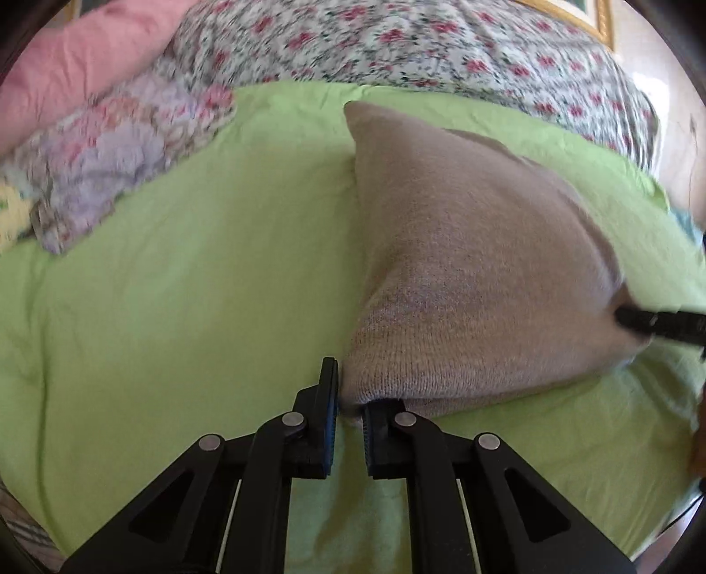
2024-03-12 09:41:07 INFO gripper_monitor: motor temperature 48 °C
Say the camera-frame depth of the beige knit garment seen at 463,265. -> Close to 11.6 centimetres.
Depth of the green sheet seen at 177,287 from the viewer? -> I'd say 17.6 centimetres.
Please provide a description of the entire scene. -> The photograph shows a knitted item lying on a light green cloth surface, with the black jaws of a gripper at its near edge. Another dark tool is at the item's right side. Floral fabrics and a pink fabric item lie towards the back, and part of a gold-coloured frame is visible at the top.
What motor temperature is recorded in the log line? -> The recorded motor temperature is 48 °C.
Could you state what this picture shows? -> The picture shows black gripper jaws at the edge of a beige-brown knitted item spread on a green cloth, with floral fabrics behind it.
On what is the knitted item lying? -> The knitted item is lying on a light green cloth.
